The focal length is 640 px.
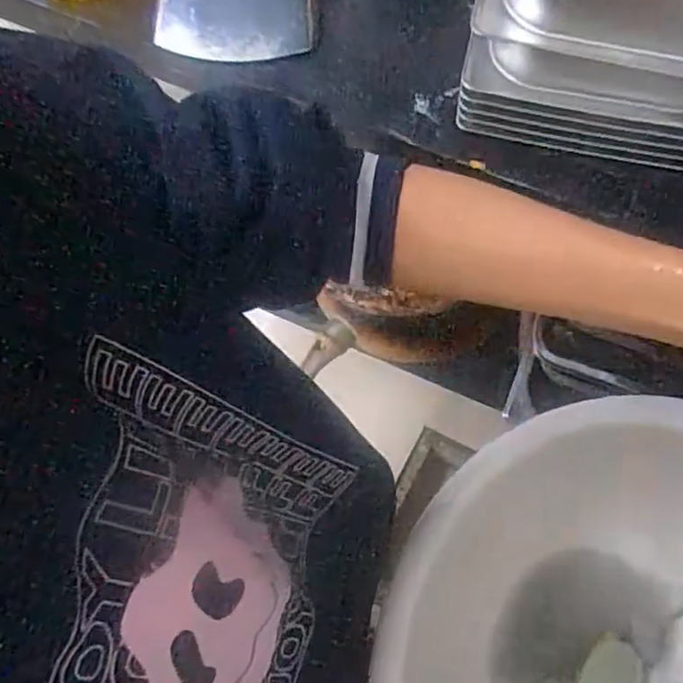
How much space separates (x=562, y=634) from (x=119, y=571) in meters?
0.539

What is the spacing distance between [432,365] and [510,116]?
51.0cm

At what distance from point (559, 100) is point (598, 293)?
188mm

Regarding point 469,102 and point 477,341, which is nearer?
point 469,102

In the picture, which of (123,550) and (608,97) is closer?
(123,550)

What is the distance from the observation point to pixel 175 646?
1.011ft

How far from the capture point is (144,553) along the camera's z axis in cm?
29.3

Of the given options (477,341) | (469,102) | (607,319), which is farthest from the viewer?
(477,341)

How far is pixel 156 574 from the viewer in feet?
0.975

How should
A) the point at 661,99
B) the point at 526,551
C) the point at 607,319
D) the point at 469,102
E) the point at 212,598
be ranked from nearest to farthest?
the point at 607,319 < the point at 212,598 < the point at 661,99 < the point at 469,102 < the point at 526,551

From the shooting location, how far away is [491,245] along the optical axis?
11.47 inches

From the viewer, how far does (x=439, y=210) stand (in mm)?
304

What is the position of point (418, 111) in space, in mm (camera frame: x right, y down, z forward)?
(56, -166, 462)

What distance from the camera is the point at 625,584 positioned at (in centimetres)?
66.1

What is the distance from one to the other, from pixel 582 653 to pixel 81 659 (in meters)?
0.555

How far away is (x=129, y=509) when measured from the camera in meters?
0.286

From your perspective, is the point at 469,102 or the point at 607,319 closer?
the point at 607,319

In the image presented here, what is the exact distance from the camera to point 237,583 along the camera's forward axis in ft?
1.145

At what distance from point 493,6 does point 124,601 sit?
1.202ft

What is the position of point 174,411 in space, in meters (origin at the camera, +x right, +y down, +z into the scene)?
(-0.086, 0.036, 0.343)

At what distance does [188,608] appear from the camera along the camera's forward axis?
0.313 metres

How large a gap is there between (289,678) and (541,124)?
414 millimetres

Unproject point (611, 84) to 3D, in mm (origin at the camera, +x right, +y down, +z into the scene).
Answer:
(169, -161, 391)
